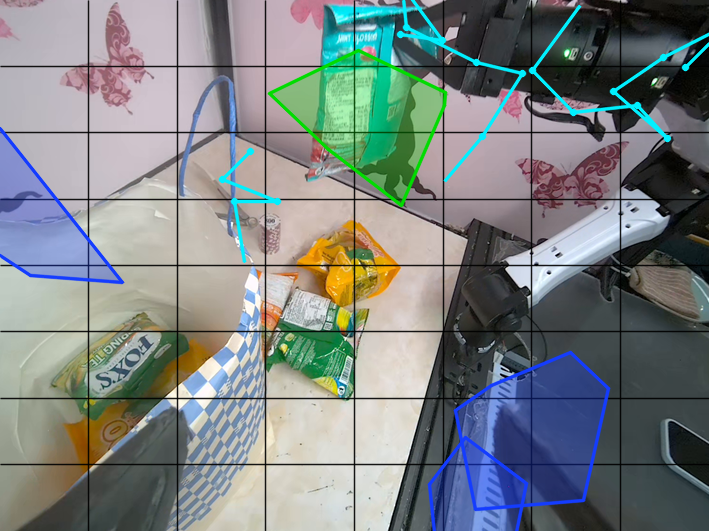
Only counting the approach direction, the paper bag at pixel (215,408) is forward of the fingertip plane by 9 cm.
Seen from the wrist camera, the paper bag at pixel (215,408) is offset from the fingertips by 8 cm left.
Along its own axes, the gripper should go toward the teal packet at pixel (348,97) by 1 cm right and 7 cm up.
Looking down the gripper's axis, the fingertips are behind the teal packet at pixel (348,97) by 26 cm.
